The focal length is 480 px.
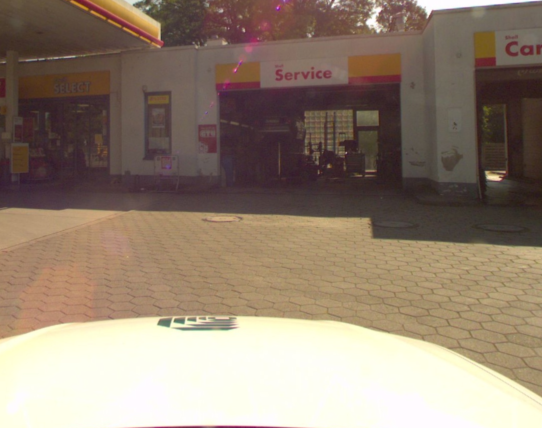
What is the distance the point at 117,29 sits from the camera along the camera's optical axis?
12542 mm

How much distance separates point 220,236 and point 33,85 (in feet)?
40.4

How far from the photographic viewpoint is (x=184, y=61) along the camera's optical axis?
1479 centimetres

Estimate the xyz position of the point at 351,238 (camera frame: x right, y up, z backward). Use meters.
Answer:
(1.11, -0.32, -7.63)

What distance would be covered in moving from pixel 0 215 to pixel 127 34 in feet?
21.5

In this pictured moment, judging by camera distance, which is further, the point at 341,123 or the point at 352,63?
the point at 341,123

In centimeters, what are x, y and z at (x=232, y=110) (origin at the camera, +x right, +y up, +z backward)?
(-142, 357, -1659)

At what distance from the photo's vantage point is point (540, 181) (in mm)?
19209

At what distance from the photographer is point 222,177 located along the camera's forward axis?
1591 centimetres

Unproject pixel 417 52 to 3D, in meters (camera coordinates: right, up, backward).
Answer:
(4.04, 4.55, -14.07)

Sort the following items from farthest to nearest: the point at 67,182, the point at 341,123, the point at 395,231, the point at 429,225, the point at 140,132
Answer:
the point at 341,123 → the point at 67,182 → the point at 140,132 → the point at 429,225 → the point at 395,231

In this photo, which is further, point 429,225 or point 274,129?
point 274,129

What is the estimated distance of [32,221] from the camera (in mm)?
8855

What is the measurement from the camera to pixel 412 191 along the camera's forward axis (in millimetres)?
13432

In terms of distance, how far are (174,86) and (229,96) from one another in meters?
3.38

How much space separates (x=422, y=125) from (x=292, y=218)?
21.7 feet

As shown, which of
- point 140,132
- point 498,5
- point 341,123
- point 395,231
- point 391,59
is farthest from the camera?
point 341,123

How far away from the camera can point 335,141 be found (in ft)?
76.2

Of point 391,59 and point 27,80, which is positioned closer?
point 391,59

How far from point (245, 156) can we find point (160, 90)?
403cm

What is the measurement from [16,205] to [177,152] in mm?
5512

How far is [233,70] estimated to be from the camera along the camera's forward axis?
48.6 ft

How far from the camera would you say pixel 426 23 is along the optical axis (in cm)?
1294
